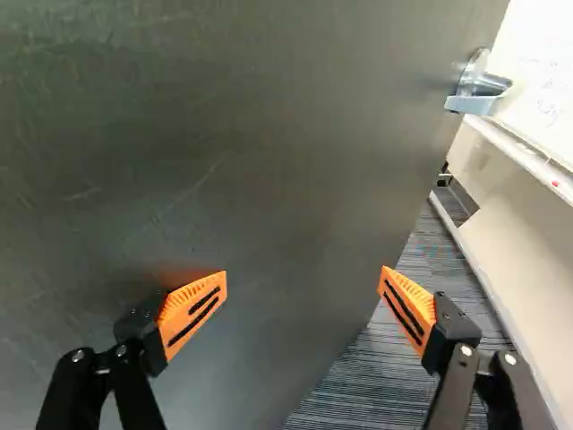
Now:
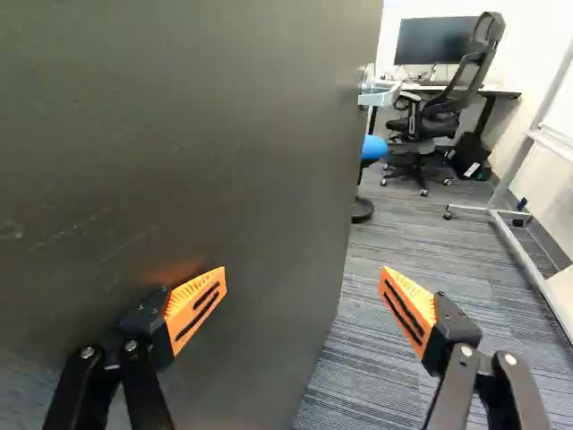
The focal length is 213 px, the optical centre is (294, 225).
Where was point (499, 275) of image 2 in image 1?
[423, 228]
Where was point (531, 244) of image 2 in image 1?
[451, 199]
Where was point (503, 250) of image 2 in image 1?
[428, 207]
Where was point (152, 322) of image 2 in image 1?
on the gripper
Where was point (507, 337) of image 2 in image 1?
[427, 275]
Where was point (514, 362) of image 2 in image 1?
on the gripper
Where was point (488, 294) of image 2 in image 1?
[413, 244]
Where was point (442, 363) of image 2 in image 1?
on the gripper
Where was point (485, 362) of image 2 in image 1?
on the gripper
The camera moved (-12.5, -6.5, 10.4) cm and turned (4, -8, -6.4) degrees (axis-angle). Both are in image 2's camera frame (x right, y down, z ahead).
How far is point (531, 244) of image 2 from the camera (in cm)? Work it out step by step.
Same point in image 1: (451, 199)
Lens distortion: too large to triangulate
Estimated depth ≈ 140.7 cm
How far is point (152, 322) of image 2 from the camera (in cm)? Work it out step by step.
Same point in image 1: it moves with the camera, so can't triangulate
Estimated depth ≈ 11.4 cm
